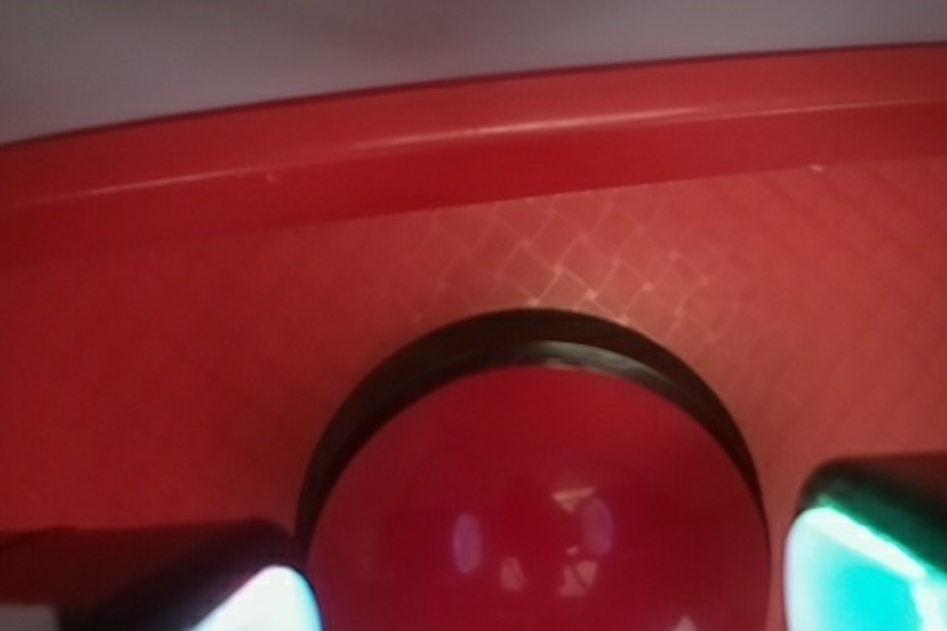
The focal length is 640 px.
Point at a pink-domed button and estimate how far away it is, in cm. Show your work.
Location: (541, 558)
Endpoints: (310, 546), (767, 546)
Size in pixels = 767 - 310 = 457 px
Actual size ≈ 6.8 cm
Distance from the camera = focal length · actual size / size in pixels = 640 · 6.8 / 457 = 9.5 cm
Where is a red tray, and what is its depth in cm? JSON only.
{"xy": [901, 244], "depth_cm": 13.1}
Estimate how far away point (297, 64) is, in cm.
9.8
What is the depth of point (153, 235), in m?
0.115
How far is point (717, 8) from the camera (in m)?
0.100
